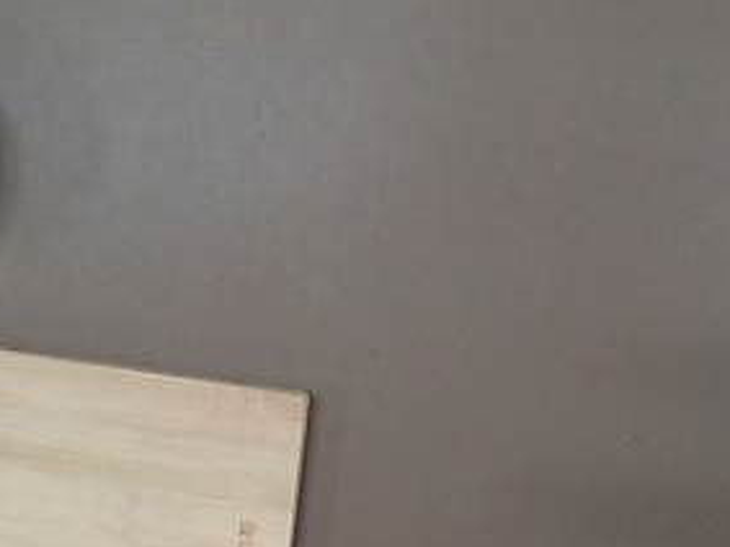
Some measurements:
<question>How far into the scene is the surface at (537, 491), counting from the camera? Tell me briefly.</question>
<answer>It's about 60.5 cm away.</answer>
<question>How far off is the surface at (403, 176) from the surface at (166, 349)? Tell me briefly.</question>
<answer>It's about 18.1 cm.</answer>
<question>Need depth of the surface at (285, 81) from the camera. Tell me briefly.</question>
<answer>About 60.9 cm from the camera.</answer>
